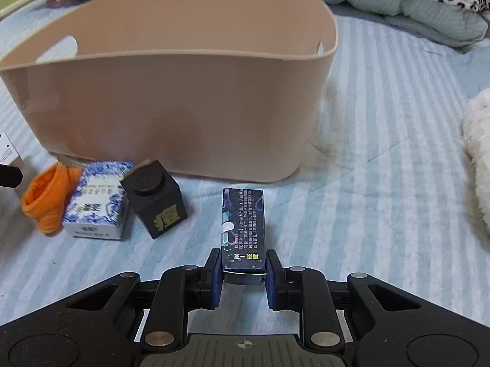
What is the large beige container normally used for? It is normally used for storing or carrying things.
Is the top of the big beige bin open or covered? Open
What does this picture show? A black gripper is positioned around a small dark box on a striped light-blue cloth, with other small items and a large beige bin behind it.
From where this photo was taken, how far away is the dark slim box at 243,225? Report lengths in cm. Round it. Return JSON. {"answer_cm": 13}
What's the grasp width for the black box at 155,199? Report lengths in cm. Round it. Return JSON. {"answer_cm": 3}
